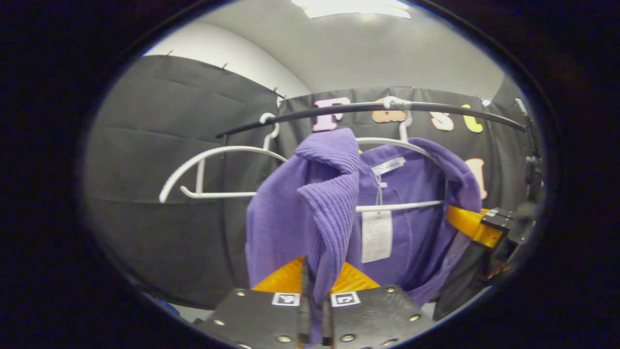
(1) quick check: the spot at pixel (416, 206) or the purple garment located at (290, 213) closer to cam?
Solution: The purple garment located at (290, 213)
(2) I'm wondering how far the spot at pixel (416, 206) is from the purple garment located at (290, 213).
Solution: 190 mm
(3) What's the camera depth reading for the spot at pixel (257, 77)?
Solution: 1289 mm
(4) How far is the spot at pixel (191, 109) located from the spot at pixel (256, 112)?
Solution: 546 mm
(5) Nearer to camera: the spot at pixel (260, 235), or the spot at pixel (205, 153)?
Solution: The spot at pixel (260, 235)
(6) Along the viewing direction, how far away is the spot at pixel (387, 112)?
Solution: 877 mm
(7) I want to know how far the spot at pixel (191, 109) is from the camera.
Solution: 668 mm
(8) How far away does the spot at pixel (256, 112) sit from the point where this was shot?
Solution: 1104 mm
